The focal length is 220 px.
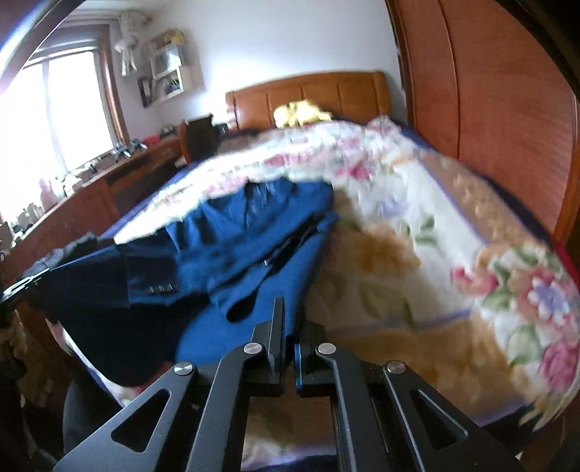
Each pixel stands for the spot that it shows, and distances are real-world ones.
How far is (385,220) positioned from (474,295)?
0.28 metres

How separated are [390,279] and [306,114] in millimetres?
1552

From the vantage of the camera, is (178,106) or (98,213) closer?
(98,213)

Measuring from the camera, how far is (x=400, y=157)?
69.9 centimetres

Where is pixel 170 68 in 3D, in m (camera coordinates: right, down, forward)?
(-1.028, -1.624, 1.369)

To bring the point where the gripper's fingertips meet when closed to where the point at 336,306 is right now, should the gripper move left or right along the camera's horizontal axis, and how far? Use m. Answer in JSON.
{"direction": "right", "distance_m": 0.075}

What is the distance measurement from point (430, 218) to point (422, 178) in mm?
186

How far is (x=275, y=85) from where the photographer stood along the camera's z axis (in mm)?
1541

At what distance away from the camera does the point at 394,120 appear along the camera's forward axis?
135.7cm

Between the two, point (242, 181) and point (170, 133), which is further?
point (170, 133)

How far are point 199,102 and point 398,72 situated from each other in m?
1.78

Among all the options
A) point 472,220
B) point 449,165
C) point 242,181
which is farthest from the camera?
point 242,181

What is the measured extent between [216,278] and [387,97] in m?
1.88

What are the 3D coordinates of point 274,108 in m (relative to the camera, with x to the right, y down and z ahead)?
(-0.100, -1.172, 1.636)

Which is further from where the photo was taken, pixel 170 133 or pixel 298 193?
pixel 170 133

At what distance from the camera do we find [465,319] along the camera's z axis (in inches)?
9.36

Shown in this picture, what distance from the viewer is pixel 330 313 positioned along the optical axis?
1.081 feet

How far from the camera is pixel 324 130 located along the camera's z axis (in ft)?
4.60

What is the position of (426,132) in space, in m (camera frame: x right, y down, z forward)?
(0.833, -0.705, 1.053)

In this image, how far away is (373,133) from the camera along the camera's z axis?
125.2 centimetres

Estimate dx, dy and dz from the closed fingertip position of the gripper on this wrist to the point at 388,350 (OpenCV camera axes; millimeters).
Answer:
(129, 90, 126)

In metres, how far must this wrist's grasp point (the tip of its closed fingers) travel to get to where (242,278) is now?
0.28

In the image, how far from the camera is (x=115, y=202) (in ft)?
3.97

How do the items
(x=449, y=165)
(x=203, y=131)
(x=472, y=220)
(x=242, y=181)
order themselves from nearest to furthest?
1. (x=472, y=220)
2. (x=449, y=165)
3. (x=242, y=181)
4. (x=203, y=131)

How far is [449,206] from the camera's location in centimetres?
43.9

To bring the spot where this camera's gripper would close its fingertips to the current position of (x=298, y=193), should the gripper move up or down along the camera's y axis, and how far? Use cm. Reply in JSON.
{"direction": "up", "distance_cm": 19.8}

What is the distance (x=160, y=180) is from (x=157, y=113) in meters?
0.91
